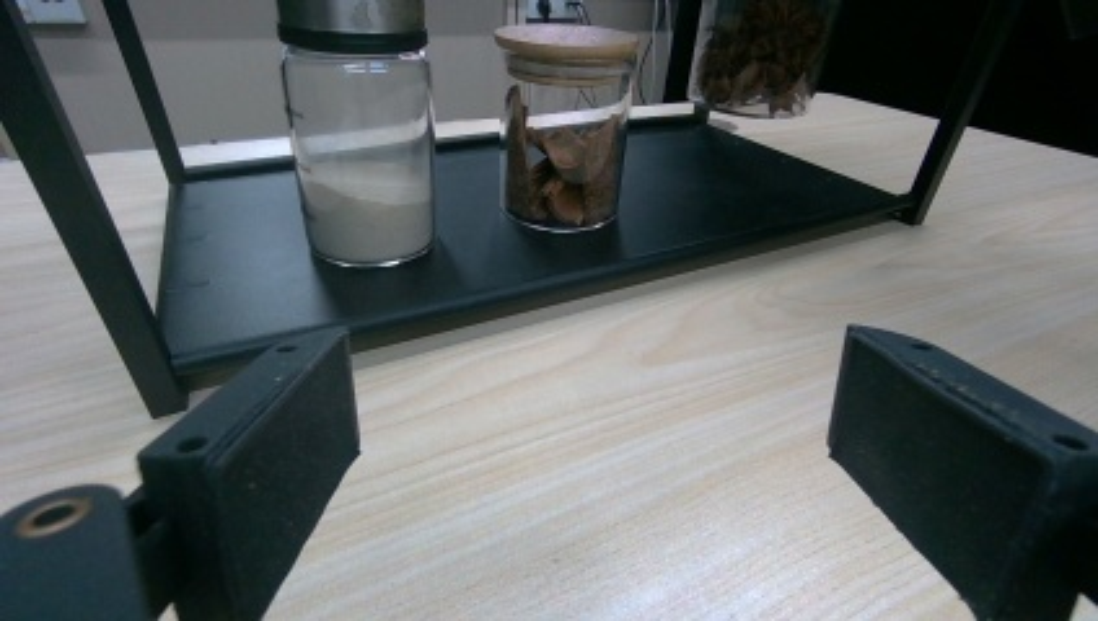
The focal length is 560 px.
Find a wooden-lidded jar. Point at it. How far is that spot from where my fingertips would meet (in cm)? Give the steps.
Where the fingertips would meet: pixel (596, 348), depth ≈ 11.4 cm
Wooden-lidded jar: pixel (571, 60), depth ≈ 24.1 cm
Ahead = object depth - fingertip depth = 24.1 - 11.4 = 12.7 cm
Right of the fingertips ≈ 0.0 cm
Down from the fingertips ≈ -11.5 cm
Distance = √(ahead² + right² + down²) = √(12.7² + 0.0² + (-11.5)²) = 17.1 cm
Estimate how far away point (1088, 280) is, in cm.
28.4
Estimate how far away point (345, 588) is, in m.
0.135
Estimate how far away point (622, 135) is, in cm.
27.7
